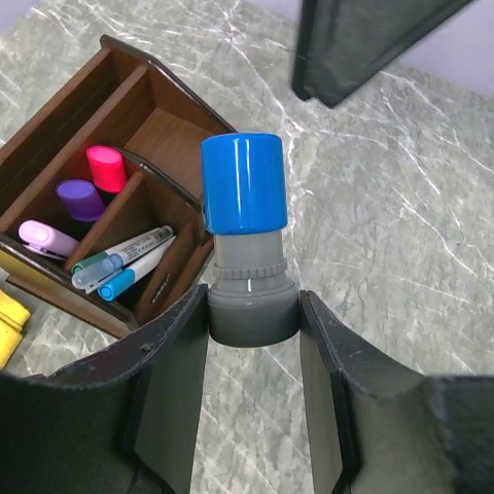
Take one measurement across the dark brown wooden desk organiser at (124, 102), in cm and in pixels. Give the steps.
True size ≈ 22.3 cm
Opposite edges: (26, 290), (199, 99)
Apparent size = √((199 − 26)² + (290 − 99)²) = 258 px
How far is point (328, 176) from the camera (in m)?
0.46
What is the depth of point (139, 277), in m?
0.30
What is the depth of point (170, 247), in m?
0.34
